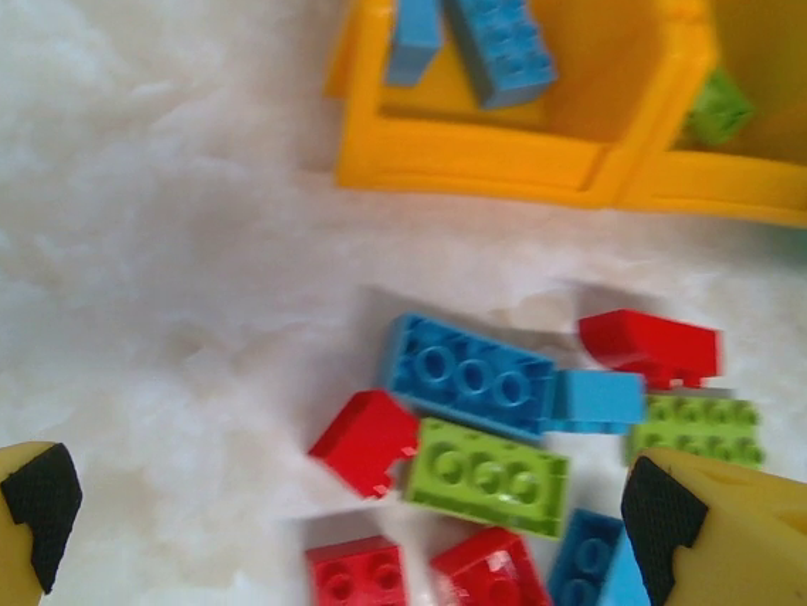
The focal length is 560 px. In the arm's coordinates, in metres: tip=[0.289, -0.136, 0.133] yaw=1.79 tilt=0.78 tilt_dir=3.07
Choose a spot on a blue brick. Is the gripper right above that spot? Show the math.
Blue brick: at (477, 382)
Where the gripper would land: (256, 450)
Error right in the image ≈ 0.081 m
Error up in the image ≈ 0.026 m
Image right, in the arm's axes = (cos(yaw), sin(yaw)) = (cos(1.79), sin(1.79)) = (-0.217, 0.976)
Image up, in the arm's axes = (-sin(yaw), cos(yaw)) = (-0.976, -0.217)
Move = error right × image right + error up × image up = 0.081 × (-0.217, 0.976) + 0.026 × (-0.976, -0.217) = (-0.043, 0.073) m
Goal = tip + move = (0.289, -0.136) + (-0.043, 0.073) = (0.246, -0.063) m
Distance to move = √((-0.043)² + 0.073²) = 0.085 m
Lined up (within 0.02 m)? 0.085 ≥ 0.02, so no
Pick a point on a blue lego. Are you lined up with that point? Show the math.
Blue lego: at (505, 58)
Where the gripper would land: (256, 450)
Error right in the image ≈ 0.097 m
Error up in the image ≈ 0.165 m
Image right, in the arm's axes = (cos(yaw), sin(yaw)) = (cos(1.79), sin(1.79)) = (-0.217, 0.976)
Image up, in the arm's axes = (-sin(yaw), cos(yaw)) = (-0.976, -0.217)
Move = error right × image right + error up × image up = 0.097 × (-0.217, 0.976) + 0.165 × (-0.976, -0.217) = (-0.182, 0.059) m
Goal = tip + move = (0.289, -0.136) + (-0.182, 0.059) = (0.107, -0.077) m
Distance to move = √((-0.182)² + 0.059²) = 0.191 m
Lined up (within 0.02 m)? 0.191 ≥ 0.02, so no
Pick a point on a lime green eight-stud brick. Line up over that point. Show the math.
Lime green eight-stud brick: at (471, 474)
Where the gripper would land: (256, 450)
Error right in the image ≈ 0.081 m
Error up in the image ≈ -0.009 m
Image right, in the arm's axes = (cos(yaw), sin(yaw)) = (cos(1.79), sin(1.79)) = (-0.217, 0.976)
Image up, in the arm's axes = (-sin(yaw), cos(yaw)) = (-0.976, -0.217)
Move = error right × image right + error up × image up = 0.081 × (-0.217, 0.976) + (-0.009) × (-0.976, -0.217) = (-0.009, 0.081) m
Goal = tip + move = (0.289, -0.136) + (-0.009, 0.081) = (0.280, -0.055) m
Distance to move = √((-0.009)² + 0.081²) = 0.081 m
Lined up already (within 0.02 m)? 0.081 ≥ 0.02, so no
